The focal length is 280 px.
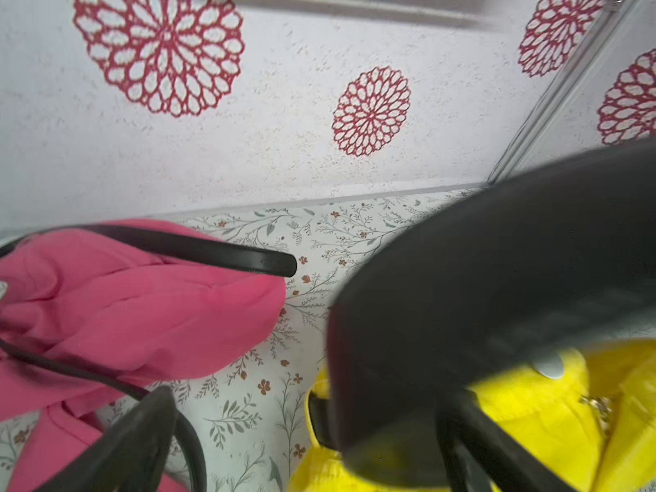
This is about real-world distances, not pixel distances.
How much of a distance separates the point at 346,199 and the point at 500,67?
1.280 feet

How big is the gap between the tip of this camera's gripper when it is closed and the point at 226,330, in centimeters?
26.4

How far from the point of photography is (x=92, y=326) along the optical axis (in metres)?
0.285

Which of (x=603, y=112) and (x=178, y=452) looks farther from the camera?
(x=603, y=112)

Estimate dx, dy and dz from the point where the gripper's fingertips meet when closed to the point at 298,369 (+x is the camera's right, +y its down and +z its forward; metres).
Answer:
(-0.035, 0.107, 0.276)

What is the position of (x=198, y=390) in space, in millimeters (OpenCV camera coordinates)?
(-162, 168, 332)

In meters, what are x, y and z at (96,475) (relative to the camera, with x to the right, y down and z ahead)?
(-0.051, 0.048, 0.058)

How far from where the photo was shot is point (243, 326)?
0.342 m

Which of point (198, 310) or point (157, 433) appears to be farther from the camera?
point (198, 310)

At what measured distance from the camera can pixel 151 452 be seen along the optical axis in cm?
7.7

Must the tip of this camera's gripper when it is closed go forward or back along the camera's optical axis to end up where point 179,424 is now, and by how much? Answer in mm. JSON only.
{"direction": "forward", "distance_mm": 160}

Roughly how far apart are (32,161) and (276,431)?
51.9 cm

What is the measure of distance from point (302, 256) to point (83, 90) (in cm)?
39.3

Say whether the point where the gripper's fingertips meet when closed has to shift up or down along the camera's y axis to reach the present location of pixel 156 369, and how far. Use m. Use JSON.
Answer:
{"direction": "down", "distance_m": 0.074}

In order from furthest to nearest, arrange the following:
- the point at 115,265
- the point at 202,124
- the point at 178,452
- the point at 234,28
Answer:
the point at 202,124, the point at 234,28, the point at 115,265, the point at 178,452

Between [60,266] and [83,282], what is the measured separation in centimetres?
3.4

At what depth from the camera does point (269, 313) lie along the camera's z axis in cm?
36.9

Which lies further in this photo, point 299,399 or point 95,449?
point 299,399

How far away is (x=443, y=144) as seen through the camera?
0.659 m

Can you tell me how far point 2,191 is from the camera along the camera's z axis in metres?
0.403

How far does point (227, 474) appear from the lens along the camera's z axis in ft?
0.949

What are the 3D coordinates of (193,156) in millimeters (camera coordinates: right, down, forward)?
(-243, -149, 476)

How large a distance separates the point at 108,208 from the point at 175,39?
0.308 metres

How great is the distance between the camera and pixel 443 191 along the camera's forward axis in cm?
70.9

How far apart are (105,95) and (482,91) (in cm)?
68.8

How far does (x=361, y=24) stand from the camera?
43.3 centimetres

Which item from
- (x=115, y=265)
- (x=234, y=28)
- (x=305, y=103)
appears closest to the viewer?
(x=115, y=265)
